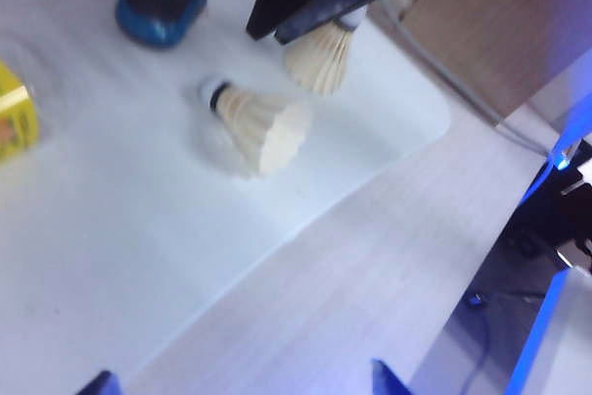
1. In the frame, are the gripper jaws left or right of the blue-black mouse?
right
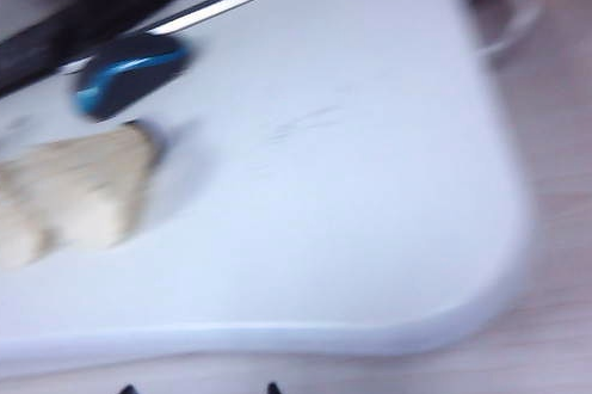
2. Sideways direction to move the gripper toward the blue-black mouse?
left
